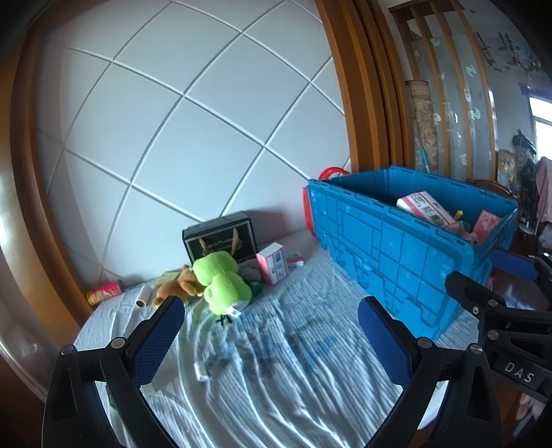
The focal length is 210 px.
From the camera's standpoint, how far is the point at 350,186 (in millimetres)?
735

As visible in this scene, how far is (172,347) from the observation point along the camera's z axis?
50.2cm

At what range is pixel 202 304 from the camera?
0.665 meters

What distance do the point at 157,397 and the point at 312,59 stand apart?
143.9 centimetres

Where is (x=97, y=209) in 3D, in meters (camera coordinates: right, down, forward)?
(-0.752, -0.115, 0.684)

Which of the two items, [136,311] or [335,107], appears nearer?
[136,311]

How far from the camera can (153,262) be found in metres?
0.862

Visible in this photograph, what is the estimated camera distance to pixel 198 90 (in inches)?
27.11

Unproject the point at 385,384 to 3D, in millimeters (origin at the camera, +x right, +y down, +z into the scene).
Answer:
(237, 310, 315)

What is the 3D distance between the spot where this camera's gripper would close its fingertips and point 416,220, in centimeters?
30.4

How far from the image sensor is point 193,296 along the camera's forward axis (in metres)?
0.710

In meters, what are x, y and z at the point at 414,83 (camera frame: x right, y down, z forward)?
(0.947, -1.006, 0.894)

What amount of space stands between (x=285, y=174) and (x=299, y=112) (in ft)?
1.026

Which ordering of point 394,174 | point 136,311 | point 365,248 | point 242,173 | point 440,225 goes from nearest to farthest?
1. point 440,225
2. point 365,248
3. point 136,311
4. point 394,174
5. point 242,173

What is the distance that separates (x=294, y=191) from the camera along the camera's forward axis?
100.4 centimetres

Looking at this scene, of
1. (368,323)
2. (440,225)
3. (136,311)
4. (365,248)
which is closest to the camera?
(368,323)

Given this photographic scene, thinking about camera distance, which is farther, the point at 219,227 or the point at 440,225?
the point at 219,227

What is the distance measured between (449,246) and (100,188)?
3.597 ft

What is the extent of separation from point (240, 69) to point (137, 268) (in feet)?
3.320

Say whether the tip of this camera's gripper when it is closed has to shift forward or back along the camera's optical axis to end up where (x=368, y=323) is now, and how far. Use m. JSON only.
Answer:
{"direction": "back", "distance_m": 0.034}

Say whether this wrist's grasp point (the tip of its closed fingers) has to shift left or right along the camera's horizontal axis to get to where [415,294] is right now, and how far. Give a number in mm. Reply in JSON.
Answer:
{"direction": "right", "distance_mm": 264}

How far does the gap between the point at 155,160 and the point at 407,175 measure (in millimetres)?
993

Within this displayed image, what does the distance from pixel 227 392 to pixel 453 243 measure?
20.39 inches

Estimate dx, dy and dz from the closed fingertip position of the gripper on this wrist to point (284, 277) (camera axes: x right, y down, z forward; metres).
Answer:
(0.043, 0.114, 0.607)

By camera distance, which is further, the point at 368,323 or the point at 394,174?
the point at 394,174

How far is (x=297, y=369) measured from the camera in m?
0.408

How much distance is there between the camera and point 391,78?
2.637ft
